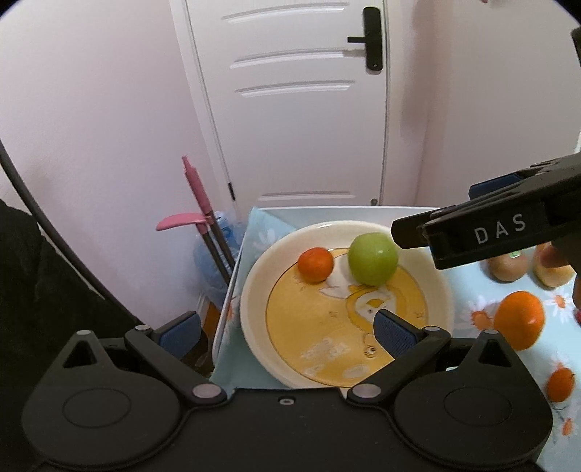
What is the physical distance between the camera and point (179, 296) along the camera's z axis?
38.48 inches

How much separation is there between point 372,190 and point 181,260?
94.1cm

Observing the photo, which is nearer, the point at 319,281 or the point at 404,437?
the point at 404,437

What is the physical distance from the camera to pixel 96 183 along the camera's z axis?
548 mm

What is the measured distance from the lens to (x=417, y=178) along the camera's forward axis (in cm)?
119.1

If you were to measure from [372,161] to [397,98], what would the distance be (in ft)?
1.080

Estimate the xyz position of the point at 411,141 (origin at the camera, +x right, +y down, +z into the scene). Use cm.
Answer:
(55.9, -49.2, 105.0)

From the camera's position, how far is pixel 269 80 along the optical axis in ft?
3.067

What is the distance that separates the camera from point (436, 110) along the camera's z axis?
0.853 meters

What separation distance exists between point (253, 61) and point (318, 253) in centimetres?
98.6

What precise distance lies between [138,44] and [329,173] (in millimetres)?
992

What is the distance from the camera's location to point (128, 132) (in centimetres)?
64.8

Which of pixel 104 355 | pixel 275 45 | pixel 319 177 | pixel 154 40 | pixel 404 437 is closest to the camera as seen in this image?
pixel 404 437

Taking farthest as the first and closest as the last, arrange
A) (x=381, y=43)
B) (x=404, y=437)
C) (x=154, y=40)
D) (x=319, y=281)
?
(x=381, y=43), (x=154, y=40), (x=319, y=281), (x=404, y=437)

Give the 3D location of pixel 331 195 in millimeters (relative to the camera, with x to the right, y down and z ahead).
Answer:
(225, -282, 1330)

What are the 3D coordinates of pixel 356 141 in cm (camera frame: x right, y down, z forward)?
(30.6, -48.4, 109.7)

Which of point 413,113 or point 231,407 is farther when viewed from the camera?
point 413,113

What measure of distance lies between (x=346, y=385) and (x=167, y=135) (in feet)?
3.222

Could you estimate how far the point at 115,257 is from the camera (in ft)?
2.085

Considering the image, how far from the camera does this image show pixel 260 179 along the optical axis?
1298mm

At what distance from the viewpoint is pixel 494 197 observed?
0.097 metres

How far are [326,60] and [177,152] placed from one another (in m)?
0.686

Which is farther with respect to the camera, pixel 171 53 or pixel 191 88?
pixel 191 88
